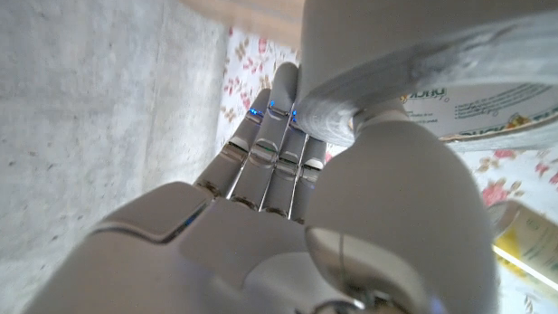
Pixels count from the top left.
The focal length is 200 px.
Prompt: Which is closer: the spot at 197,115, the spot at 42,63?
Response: the spot at 42,63

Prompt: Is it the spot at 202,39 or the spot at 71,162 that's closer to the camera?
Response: the spot at 71,162

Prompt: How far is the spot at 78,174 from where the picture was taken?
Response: 45.1 centimeters

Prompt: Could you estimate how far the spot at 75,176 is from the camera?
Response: 44.8 centimeters

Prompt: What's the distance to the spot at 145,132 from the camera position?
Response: 57.4 centimeters

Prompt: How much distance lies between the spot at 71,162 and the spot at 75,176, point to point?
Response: 3.5 centimeters

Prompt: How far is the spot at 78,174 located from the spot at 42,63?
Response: 21.5 centimeters

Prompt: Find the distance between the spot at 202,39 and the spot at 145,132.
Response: 33.1 centimeters

